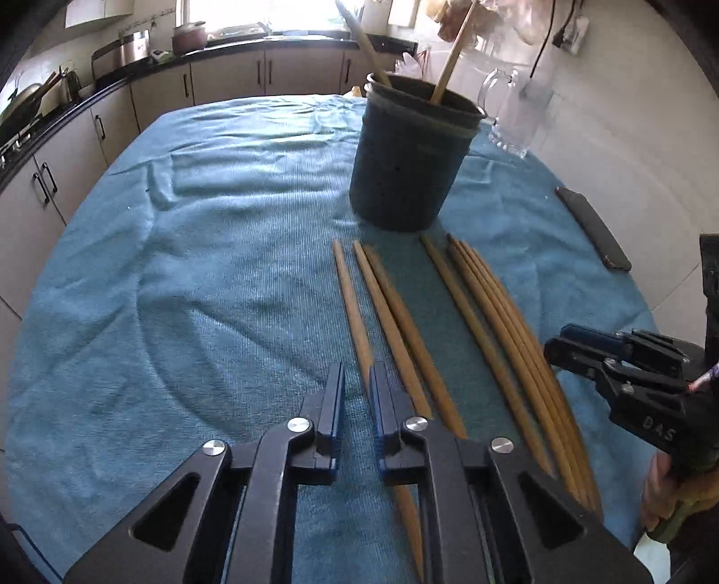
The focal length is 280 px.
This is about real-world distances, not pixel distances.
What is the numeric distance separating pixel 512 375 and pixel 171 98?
161.7 centimetres

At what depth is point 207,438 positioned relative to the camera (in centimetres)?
10.5

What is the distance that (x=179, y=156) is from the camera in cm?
23.3

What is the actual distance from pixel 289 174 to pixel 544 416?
26.9cm

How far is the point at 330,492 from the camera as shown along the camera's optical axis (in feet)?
0.333

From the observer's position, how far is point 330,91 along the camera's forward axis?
1.076 meters

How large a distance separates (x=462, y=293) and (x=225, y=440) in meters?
0.161

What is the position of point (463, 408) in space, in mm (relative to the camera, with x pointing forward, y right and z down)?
(133, 57, 58)

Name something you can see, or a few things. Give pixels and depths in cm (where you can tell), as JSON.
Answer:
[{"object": "clear glass jug", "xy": [517, 112]}, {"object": "dark perforated utensil holder", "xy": [405, 171], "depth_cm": 15.9}, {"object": "blue towel", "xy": [202, 270], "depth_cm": 15.6}, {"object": "dark phone", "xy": [593, 229]}]

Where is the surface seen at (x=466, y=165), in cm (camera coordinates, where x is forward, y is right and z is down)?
(29.7, 13.5, -16.8)

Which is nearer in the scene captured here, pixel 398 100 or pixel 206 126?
pixel 398 100

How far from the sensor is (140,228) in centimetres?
16.8

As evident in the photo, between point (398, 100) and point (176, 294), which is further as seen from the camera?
point (176, 294)

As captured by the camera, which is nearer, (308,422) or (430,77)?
(308,422)

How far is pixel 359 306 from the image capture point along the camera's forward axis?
6.27 inches

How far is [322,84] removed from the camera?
40.75 inches

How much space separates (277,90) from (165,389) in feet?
4.657

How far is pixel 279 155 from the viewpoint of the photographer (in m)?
0.246
